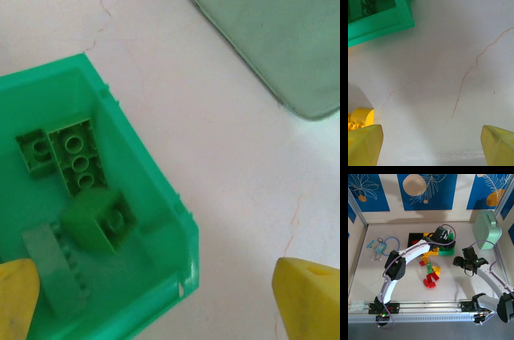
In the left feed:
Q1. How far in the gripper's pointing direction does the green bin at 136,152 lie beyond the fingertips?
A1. Still 9.3 centimeters.

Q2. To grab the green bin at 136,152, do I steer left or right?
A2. Pretty sure it's left.

